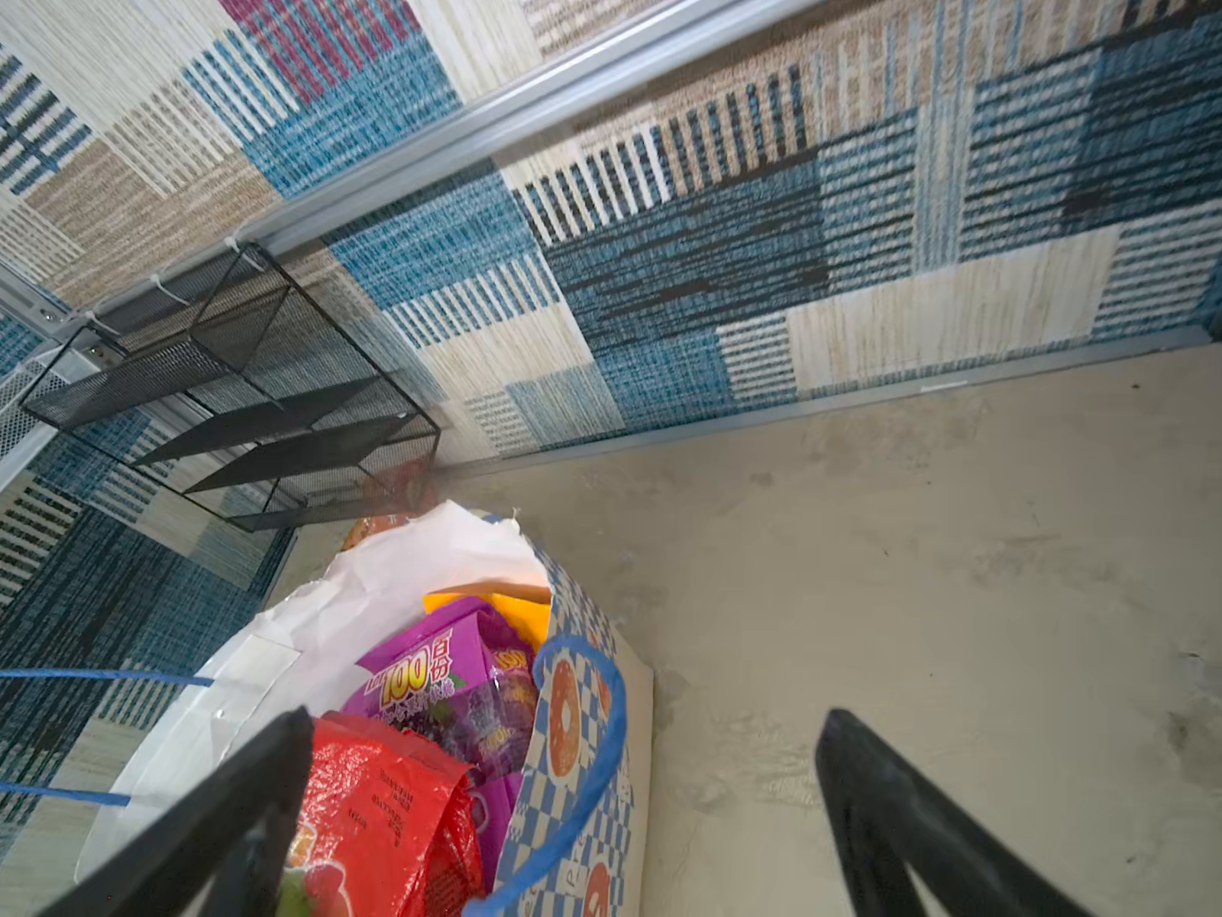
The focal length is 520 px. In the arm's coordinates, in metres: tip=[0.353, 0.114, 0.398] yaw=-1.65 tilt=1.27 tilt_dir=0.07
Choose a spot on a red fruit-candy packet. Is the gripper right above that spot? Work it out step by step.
Red fruit-candy packet: pixel (385, 848)
Spot straight below the gripper: (801, 915)
Error right in the image ≈ -0.168 m
Error up in the image ≈ 0.017 m
Image right, in the arm's axes = (cos(yaw), sin(yaw)) = (cos(-1.65), sin(-1.65)) = (-0.079, -0.997)
Image up, in the arm's axes = (-sin(yaw), cos(yaw)) = (0.997, -0.079)
Move = error right × image right + error up × image up = -0.168 × (-0.079, -0.997) + 0.017 × (0.997, -0.079) = (0.030, 0.166) m
New position = tip + move = (0.353, 0.114) + (0.030, 0.166) = (0.383, 0.280) m
Distance to move = √(0.030² + 0.166²) = 0.169 m
Lined up (within 0.02 m)? 0.169 ≥ 0.02, so no
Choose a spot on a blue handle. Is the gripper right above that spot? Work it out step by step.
Blue handle: pixel (553, 851)
Spot straight below the gripper: (801, 915)
Error right in the image ≈ -0.073 m
Error up in the image ≈ 0.009 m
Image right, in the arm's axes = (cos(yaw), sin(yaw)) = (cos(-1.65), sin(-1.65)) = (-0.079, -0.997)
Image up, in the arm's axes = (-sin(yaw), cos(yaw)) = (0.997, -0.079)
Move = error right × image right + error up × image up = -0.073 × (-0.079, -0.997) + 0.009 × (0.997, -0.079) = (0.015, 0.072) m
New position = tip + move = (0.353, 0.114) + (0.015, 0.072) = (0.368, 0.186) m
Distance to move = √(0.015² + 0.072²) = 0.074 m
Lined up (within 0.02 m)? 0.074 ≥ 0.02, so no
